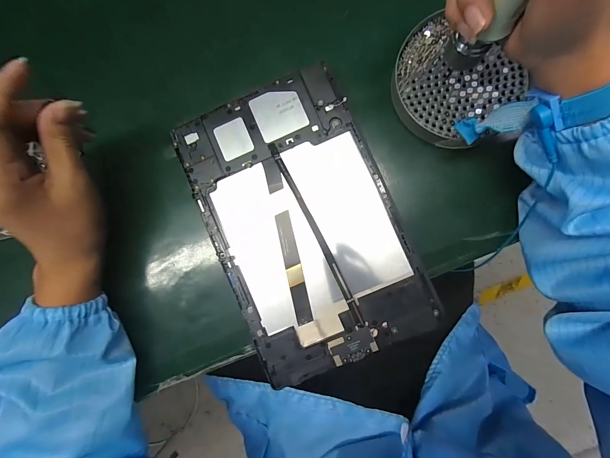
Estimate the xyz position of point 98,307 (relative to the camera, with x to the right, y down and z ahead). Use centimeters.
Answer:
(-17.5, 6.6, 24.2)

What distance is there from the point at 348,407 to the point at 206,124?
13.25 inches

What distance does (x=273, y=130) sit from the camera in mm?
246

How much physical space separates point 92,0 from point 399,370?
1.122m

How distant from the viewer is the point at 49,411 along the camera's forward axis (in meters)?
0.217

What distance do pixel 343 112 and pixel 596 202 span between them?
0.593 feet

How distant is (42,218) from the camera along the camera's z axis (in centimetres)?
19.2

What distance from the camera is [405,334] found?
228 millimetres

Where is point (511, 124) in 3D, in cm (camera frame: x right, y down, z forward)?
(14.7, -7.4, 20.2)

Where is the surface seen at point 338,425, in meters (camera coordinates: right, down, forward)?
(0.038, 0.226, 0.327)

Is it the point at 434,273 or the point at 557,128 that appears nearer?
the point at 557,128

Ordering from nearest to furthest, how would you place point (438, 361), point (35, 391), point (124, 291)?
point (35, 391) → point (124, 291) → point (438, 361)

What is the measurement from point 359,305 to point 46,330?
0.239 metres

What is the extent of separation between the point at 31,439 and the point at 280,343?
0.194 metres

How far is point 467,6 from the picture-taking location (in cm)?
15.8

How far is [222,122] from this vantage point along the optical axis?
9.77 inches

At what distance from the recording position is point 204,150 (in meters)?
0.248

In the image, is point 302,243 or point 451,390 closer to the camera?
point 302,243

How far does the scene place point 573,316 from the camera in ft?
0.763

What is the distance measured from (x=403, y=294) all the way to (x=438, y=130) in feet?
0.478

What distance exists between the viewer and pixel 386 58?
0.864 ft

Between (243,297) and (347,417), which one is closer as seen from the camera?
(243,297)

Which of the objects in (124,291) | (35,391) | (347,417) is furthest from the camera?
(347,417)
